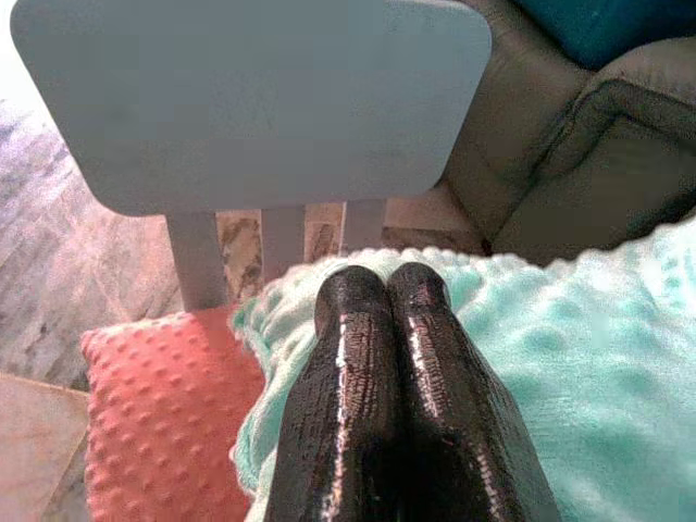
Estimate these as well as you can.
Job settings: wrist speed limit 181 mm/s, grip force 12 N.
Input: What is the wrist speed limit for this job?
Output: The wrist speed limit is 181 mm/s.
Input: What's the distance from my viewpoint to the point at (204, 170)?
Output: 40.4 cm
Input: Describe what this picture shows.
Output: A gripper reaches over soft, dimpled fabric items lying on a pale chair, with padded brown seating behind it and a stone-like floor to the left.
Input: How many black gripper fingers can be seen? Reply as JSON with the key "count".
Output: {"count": 2}
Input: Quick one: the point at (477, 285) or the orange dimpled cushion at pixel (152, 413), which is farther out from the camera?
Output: the orange dimpled cushion at pixel (152, 413)
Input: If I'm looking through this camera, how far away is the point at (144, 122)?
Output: 36.0 cm
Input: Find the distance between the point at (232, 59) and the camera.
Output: 34.8 cm
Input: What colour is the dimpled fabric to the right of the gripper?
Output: It is a pale mint green.
